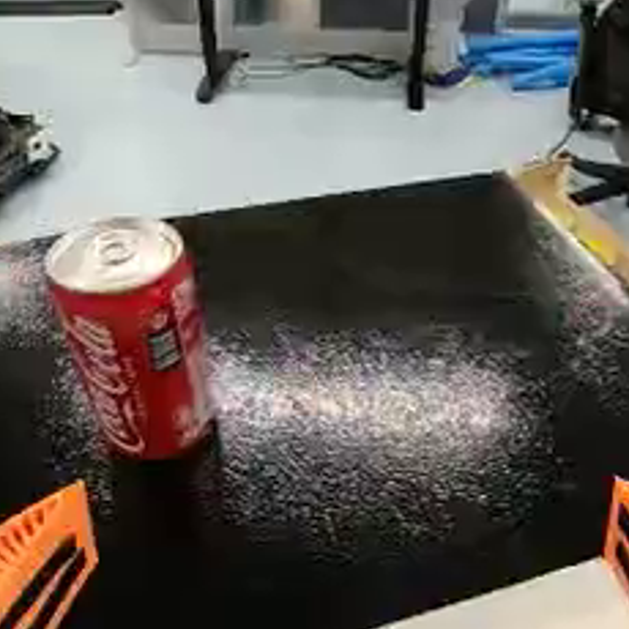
To grasp the red metal can, what opening width is needed?
Answer: Just about 55 millimeters.
Roughly how long would you say the red metal can is?
Answer: Estimated 114 millimeters.
Could you estimate how far the red metal can is from the camera?
Answer: 268 millimeters or so.
